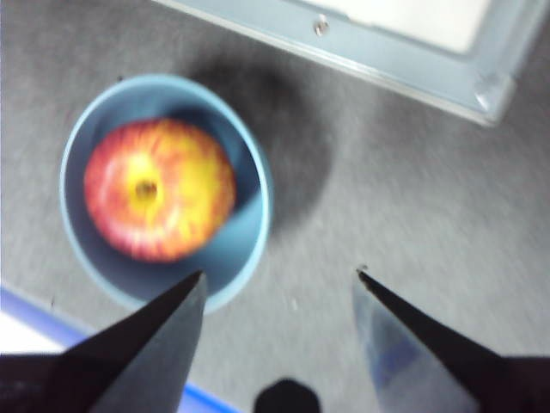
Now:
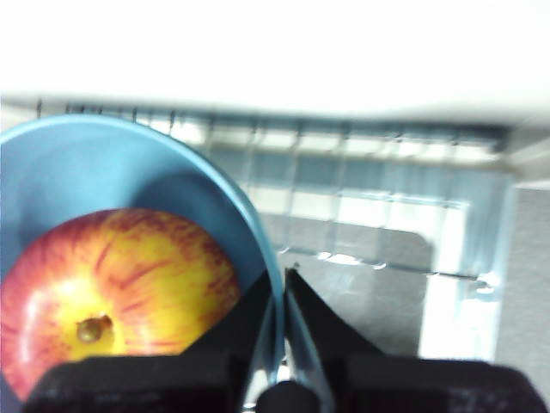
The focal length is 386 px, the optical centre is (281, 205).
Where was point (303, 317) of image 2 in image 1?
on the gripper
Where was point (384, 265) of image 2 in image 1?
out of view
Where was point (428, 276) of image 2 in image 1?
out of view
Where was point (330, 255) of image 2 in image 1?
out of view
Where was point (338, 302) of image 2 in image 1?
out of view
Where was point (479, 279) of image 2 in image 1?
out of view
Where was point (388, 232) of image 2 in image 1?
out of view
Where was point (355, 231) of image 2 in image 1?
out of view
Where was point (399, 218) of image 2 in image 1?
out of view
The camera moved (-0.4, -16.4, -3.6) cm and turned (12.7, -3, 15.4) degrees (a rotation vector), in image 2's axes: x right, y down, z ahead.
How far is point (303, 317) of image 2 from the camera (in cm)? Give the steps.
Same point in image 1: it moves with the camera, so can't triangulate
Depth ≈ 9.5 cm
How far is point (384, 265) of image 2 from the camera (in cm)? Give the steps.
Same point in image 1: out of view, so can't triangulate
Depth ≈ 25.2 cm
